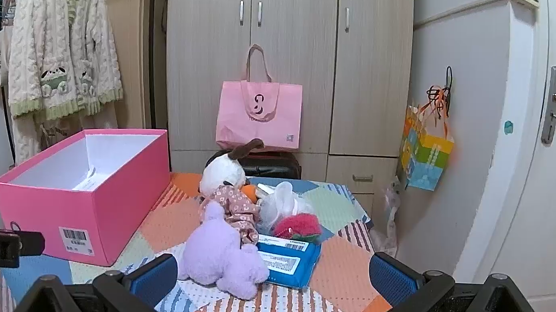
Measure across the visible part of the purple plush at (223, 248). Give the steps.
Actual span ≈ 9.1 cm
Endpoints: (188, 237), (264, 262)
Span in the image = √((264 - 188)² + (262 - 237)²) = 80 px
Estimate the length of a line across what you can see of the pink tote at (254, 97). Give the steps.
Actual span ≈ 31.1 cm
Endpoints: (220, 95), (301, 101)
Span in the image = √((301 - 220)² + (101 - 95)²) = 81 px
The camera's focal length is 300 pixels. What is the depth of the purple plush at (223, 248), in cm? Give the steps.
Depth = focal length × actual span / span in the image = 300 × 9.1 / 80 = 34.1 cm
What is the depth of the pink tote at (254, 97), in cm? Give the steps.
Depth = focal length × actual span / span in the image = 300 × 31.1 / 81 = 115.2 cm
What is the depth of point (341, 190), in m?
0.60
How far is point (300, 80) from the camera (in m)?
1.15
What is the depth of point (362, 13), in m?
1.03
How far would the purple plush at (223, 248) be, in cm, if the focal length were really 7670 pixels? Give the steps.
Depth = focal length × actual span / span in the image = 7670 × 9.1 / 80 = 872.5 cm
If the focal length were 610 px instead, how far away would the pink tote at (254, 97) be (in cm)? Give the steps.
Depth = focal length × actual span / span in the image = 610 × 31.1 / 81 = 234.2 cm
